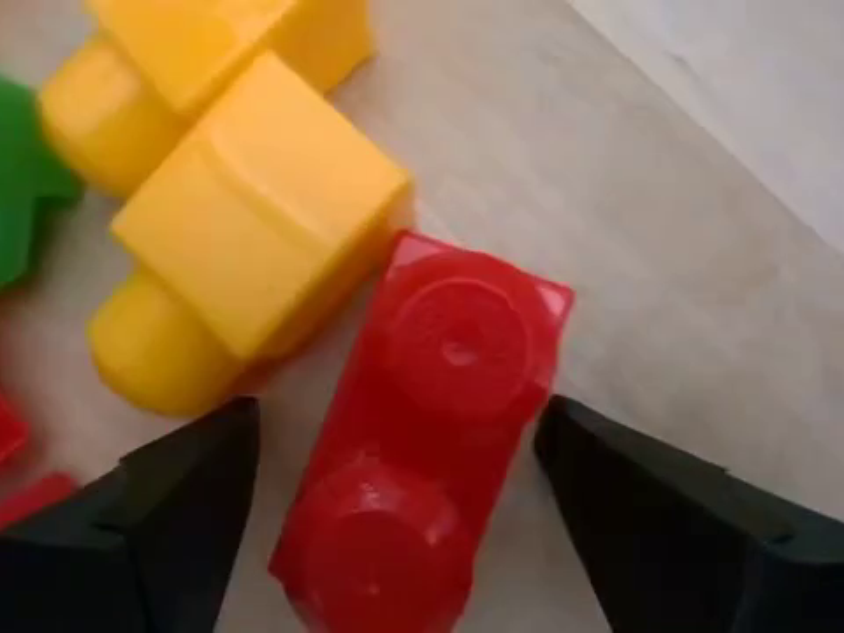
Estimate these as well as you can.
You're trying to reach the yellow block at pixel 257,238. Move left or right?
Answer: left
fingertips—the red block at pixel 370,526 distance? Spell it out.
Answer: four centimetres
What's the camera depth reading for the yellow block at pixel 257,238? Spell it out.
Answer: eight centimetres
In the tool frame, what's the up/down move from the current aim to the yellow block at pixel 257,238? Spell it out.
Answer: four centimetres up
